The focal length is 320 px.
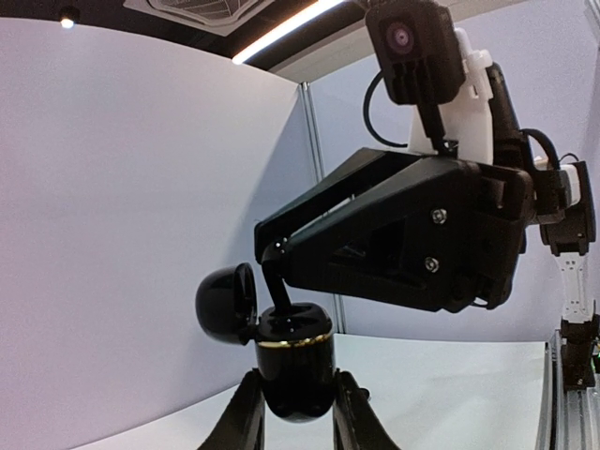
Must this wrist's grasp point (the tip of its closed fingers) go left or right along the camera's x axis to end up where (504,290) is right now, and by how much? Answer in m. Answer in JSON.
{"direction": "right", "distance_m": 0.093}

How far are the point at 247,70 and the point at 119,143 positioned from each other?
1.662 feet

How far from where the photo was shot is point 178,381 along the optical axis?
654mm

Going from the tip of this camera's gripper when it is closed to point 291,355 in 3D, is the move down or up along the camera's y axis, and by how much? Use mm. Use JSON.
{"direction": "up", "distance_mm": 19}

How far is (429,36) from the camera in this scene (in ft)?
0.354

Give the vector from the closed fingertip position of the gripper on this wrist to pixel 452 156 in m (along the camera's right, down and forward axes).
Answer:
(0.075, -0.085, 0.049)

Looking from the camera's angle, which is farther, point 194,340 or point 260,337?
point 194,340

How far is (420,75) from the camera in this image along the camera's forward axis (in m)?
0.121

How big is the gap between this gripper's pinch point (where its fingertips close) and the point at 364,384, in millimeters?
693

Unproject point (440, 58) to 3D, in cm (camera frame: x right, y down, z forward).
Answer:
(5.8, -6.6, 11.0)

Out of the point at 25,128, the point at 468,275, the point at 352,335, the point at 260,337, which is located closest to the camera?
the point at 260,337

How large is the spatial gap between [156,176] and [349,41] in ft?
8.980

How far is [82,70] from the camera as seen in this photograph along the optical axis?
0.552 meters

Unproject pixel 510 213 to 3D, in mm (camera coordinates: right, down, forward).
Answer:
(88, -3, 112)

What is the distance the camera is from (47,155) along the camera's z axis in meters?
0.496

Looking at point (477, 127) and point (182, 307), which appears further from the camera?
point (182, 307)

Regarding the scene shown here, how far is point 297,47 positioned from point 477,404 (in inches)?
133.74

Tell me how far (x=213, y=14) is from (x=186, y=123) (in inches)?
75.35

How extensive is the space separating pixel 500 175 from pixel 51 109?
0.742 metres

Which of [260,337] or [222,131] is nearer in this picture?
[260,337]

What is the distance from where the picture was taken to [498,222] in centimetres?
11.4

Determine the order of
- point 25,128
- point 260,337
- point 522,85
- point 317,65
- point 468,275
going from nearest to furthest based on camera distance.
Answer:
1. point 260,337
2. point 468,275
3. point 25,128
4. point 522,85
5. point 317,65

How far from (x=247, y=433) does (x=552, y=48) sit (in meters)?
1.025

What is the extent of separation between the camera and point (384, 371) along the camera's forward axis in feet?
2.379

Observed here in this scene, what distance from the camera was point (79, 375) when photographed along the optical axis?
487 millimetres

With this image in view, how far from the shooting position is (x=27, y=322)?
0.432 meters

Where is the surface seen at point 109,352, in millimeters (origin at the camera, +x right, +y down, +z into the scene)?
(-391, 271, 548)
